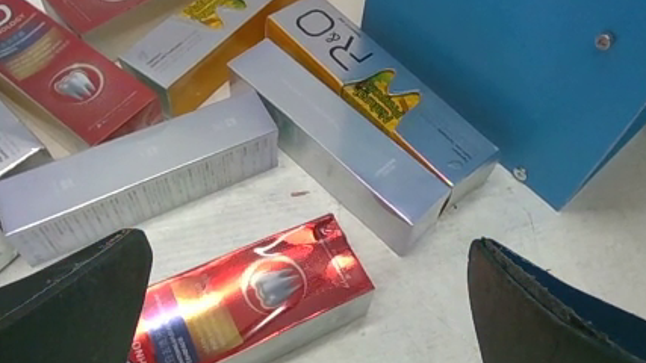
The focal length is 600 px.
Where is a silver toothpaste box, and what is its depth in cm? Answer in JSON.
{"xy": [388, 189], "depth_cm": 35.7}
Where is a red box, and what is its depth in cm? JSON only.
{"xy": [24, 53], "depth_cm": 39.9}
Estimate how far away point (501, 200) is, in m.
0.409
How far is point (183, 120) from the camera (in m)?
0.373
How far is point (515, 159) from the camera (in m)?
0.408
